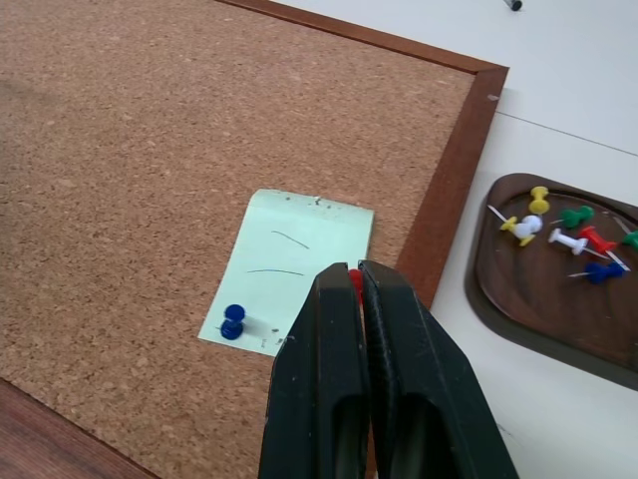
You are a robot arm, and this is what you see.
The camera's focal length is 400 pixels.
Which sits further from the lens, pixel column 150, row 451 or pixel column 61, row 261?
That's pixel column 61, row 261.

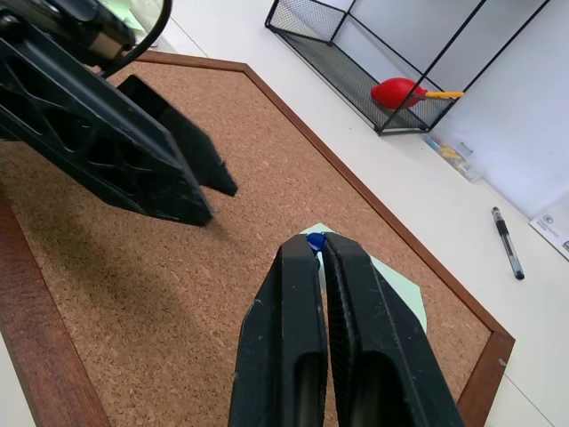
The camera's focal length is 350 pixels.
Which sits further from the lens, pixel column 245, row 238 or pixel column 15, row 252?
That's pixel column 245, row 238.

